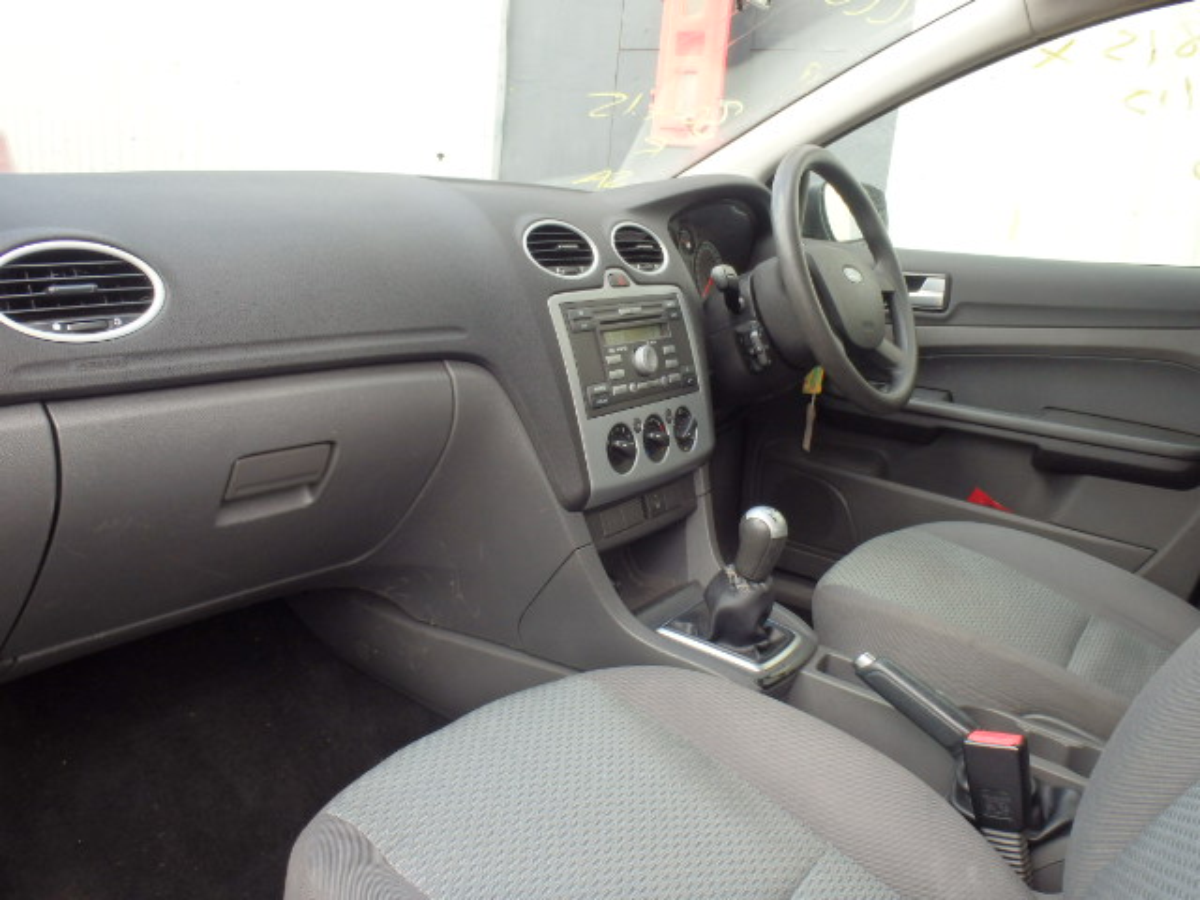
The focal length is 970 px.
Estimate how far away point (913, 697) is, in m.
0.824
